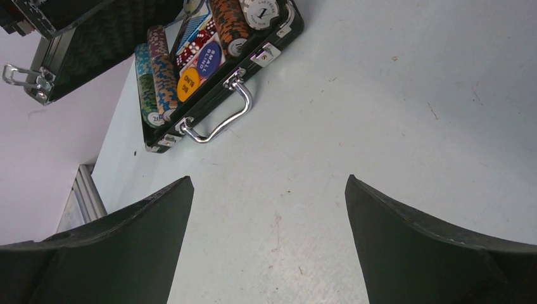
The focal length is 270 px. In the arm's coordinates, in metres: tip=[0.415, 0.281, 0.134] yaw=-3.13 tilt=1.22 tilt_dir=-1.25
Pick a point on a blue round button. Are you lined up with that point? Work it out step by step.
Blue round button: pixel (209, 59)
Where the gripper would land if lowered straight down: (356, 194)
Error right in the image ≈ -0.170 m
Error up in the image ≈ 0.179 m
Image right, in the arm's axes = (cos(yaw), sin(yaw)) = (cos(-3.13), sin(-3.13)) = (-1.000, -0.012)
Image up, in the arm's axes = (-sin(yaw), cos(yaw)) = (0.012, -1.000)
Move = error right × image right + error up × image up = -0.170 × (-1.000, -0.012) + 0.179 × (0.012, -1.000) = (0.172, -0.177) m
New position = tip + move = (0.415, 0.281) + (0.172, -0.177) = (0.587, 0.104) m
Distance to move = √(0.172² + (-0.177)²) = 0.247 m
Lined up (within 0.02 m)? 0.247 ≥ 0.02, so no
